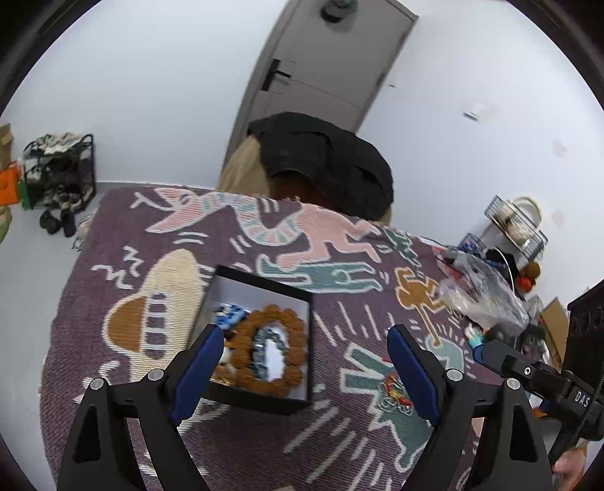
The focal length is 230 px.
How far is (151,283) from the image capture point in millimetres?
225

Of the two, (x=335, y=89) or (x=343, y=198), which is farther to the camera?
(x=335, y=89)

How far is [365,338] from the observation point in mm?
295

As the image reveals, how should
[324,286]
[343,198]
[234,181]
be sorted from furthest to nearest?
1. [343,198]
2. [234,181]
3. [324,286]

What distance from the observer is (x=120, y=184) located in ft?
4.043

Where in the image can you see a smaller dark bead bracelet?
(264,346)

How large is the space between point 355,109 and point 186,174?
131.5 cm

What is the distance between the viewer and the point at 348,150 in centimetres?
61.6

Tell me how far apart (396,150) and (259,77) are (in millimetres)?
966

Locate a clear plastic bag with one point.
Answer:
(479, 298)

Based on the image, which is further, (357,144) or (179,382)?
(357,144)

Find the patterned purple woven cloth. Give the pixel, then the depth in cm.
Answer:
(340, 446), 17.6 cm

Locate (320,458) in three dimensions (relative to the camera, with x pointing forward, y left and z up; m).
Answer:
(0.161, -0.016, -0.185)

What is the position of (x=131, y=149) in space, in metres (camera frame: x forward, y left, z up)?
(1.102, 1.158, 0.757)

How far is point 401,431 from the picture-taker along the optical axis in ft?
0.669

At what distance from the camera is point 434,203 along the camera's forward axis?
1.012m

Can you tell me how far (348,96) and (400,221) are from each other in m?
0.980

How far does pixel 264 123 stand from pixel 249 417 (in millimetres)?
623

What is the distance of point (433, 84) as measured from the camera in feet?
2.969

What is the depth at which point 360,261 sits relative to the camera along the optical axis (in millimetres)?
425
